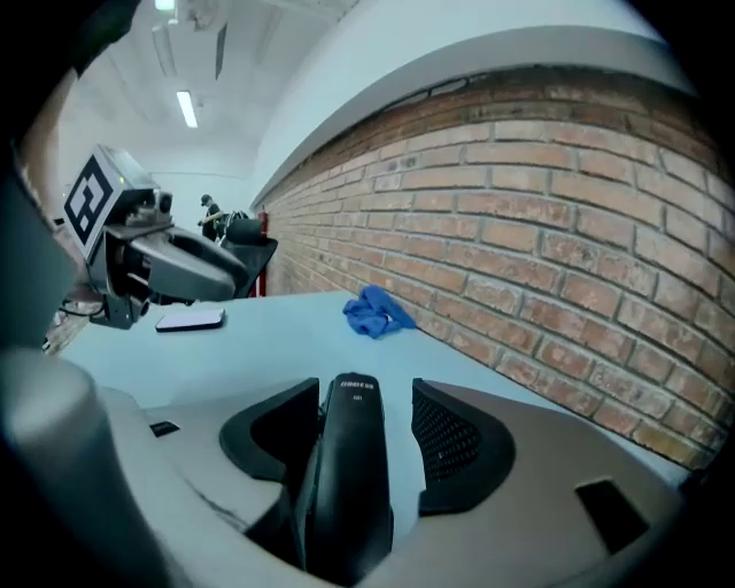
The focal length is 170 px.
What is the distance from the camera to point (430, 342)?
0.38m

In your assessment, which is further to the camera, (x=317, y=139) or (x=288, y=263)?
(x=288, y=263)

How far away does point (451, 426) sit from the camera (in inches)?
1.93

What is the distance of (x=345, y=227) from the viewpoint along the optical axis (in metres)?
0.65

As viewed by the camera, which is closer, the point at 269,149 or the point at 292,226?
the point at 292,226

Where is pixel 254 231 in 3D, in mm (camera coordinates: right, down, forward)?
(-669, -356, 878)

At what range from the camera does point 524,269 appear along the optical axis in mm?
252

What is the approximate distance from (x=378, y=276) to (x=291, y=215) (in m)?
0.99

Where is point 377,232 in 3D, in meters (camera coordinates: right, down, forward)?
(0.026, -0.186, 0.524)

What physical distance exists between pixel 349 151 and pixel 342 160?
0.05m

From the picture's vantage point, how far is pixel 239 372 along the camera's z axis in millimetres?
202

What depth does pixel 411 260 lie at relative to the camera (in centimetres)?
43.8

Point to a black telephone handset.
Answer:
(343, 461)

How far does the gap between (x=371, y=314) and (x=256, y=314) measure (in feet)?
0.89

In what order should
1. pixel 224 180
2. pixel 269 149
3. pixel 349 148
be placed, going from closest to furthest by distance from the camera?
pixel 349 148 < pixel 269 149 < pixel 224 180

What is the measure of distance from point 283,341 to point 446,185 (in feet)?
1.58

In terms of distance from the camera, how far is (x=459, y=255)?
344mm

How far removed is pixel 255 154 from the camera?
7.660 ft
